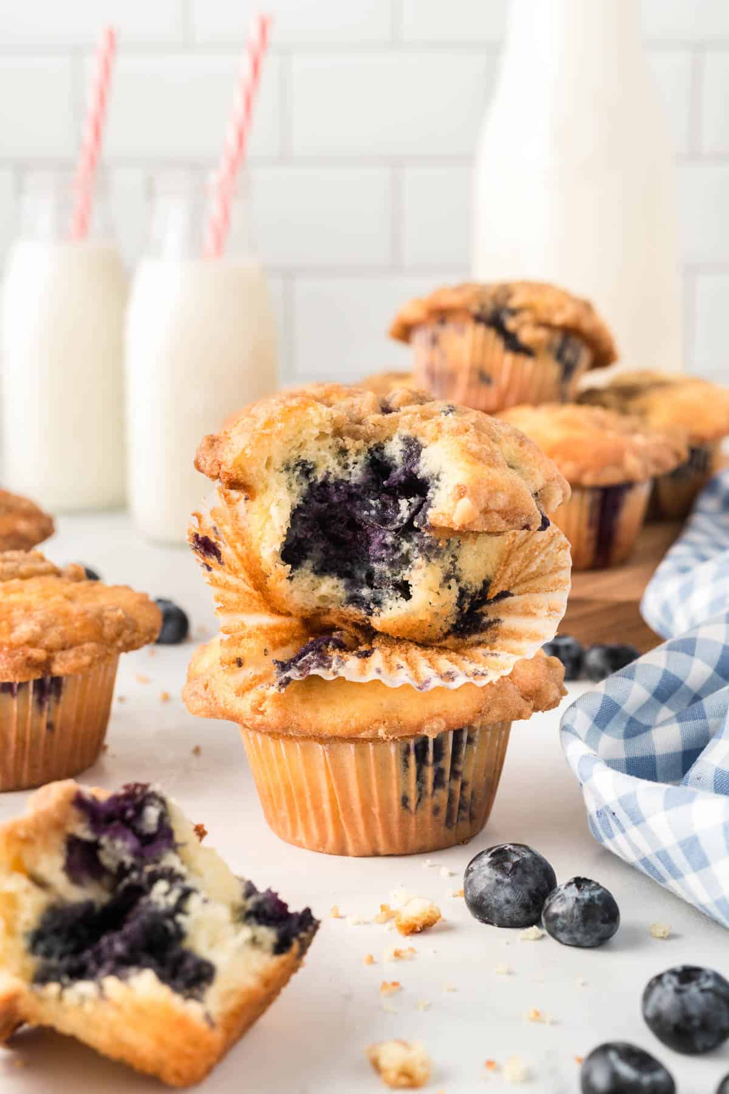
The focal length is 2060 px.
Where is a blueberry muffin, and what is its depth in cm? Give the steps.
Location: (374, 752)
Endpoints: (187, 705), (502, 755)
Apparent span = sqrt((502 - 187)^2 + (755 - 705)^2) = 319 px
Real span ≈ 7.4 cm
Depth = focal length * real span / apparent span = 2060 * 7.4 / 319 = 47.8 cm
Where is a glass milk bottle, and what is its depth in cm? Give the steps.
Location: (189, 349)
Endpoints: (163, 540), (199, 175)
Apparent span = sqrt((199 - 163)^2 + (540 - 175)^2) = 367 px
Real span ≈ 13.3 cm
Depth = focal length * real span / apparent span = 2060 * 13.3 / 367 = 74.7 cm
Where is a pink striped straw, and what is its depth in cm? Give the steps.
Location: (236, 137)
Endpoints: (210, 257), (262, 16)
Apparent span = sqrt((262 - 210)^2 + (257 - 16)^2) = 247 px
Real span ≈ 8.6 cm
Depth = focal length * real span / apparent span = 2060 * 8.6 / 247 = 71.7 cm
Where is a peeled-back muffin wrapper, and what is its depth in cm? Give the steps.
Location: (370, 649)
Endpoints: (217, 612), (557, 623)
Apparent span = sqrt((557 - 217)^2 + (623 - 612)^2) = 340 px
Real span ≈ 7.9 cm
Depth = focal length * real span / apparent span = 2060 * 7.9 / 340 = 47.9 cm
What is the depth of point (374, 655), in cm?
46.6
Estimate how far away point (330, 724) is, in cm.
46.5
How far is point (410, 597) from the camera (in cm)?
46.6
